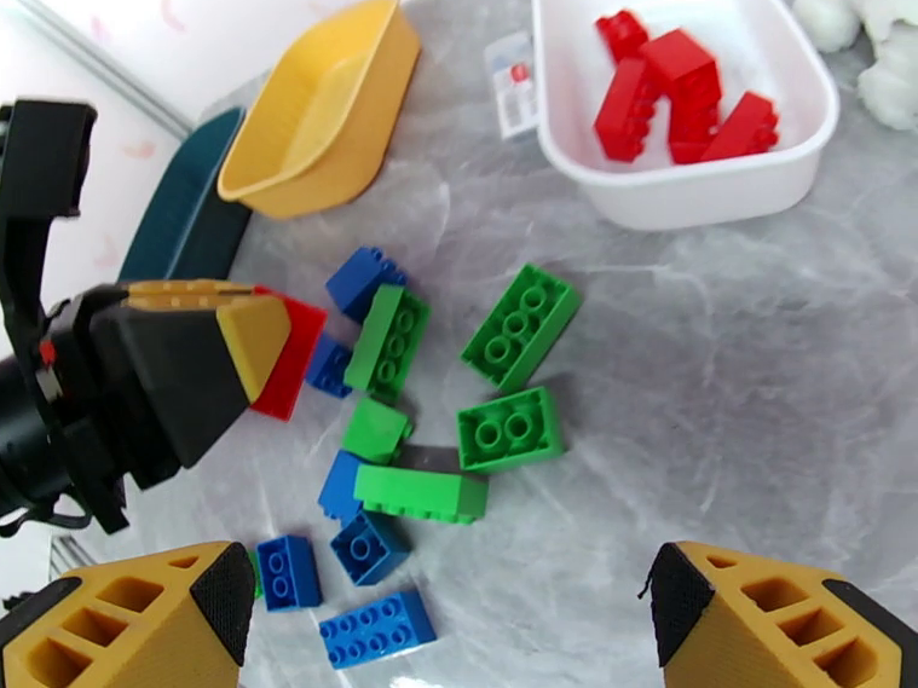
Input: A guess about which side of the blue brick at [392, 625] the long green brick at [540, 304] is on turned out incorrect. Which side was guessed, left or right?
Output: left
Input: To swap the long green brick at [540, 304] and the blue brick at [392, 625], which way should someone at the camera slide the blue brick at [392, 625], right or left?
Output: right
